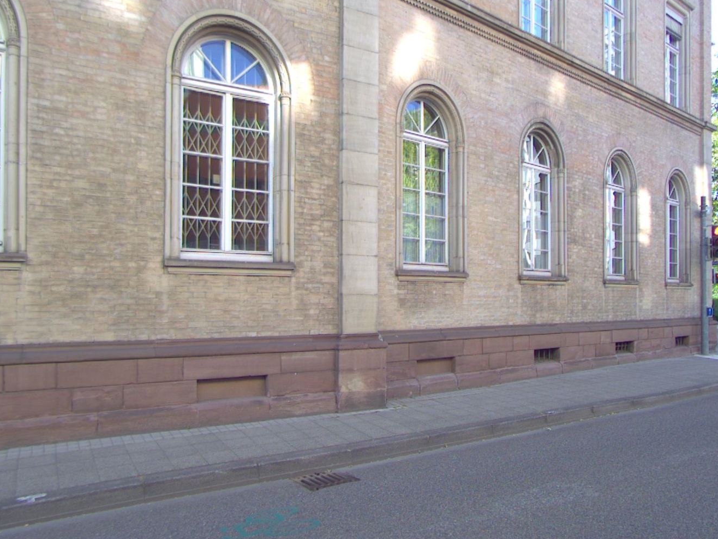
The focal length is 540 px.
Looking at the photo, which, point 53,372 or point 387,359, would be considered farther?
point 387,359

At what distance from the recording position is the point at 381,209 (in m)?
7.76

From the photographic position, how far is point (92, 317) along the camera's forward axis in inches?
218

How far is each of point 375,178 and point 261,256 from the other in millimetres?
2083

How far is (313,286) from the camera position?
22.3 feet

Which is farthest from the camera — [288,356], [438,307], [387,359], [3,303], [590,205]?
[590,205]

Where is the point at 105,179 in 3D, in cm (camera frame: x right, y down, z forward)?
(-267, -90, 558)

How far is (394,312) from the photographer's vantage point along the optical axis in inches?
311

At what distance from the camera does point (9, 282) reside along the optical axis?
5138 millimetres

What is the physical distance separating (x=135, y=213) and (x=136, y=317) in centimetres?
108

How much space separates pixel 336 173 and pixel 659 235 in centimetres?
1007

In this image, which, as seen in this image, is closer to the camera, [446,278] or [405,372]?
[405,372]

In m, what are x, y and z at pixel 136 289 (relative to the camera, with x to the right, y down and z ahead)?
(-2.41, 0.21, 5.74)

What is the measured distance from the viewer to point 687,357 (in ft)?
40.4

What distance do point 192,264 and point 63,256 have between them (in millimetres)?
1298

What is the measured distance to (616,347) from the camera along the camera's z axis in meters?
12.0

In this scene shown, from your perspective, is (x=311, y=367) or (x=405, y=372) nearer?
(x=311, y=367)

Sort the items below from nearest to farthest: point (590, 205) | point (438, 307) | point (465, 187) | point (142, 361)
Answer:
1. point (142, 361)
2. point (438, 307)
3. point (465, 187)
4. point (590, 205)

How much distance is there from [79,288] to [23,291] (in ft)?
1.66

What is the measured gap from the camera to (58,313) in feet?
17.6

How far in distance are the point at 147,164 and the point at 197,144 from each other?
2.68 ft

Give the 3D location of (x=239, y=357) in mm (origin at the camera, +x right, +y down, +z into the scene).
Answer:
(-1396, 984, 6177)

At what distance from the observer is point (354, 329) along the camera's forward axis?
699cm
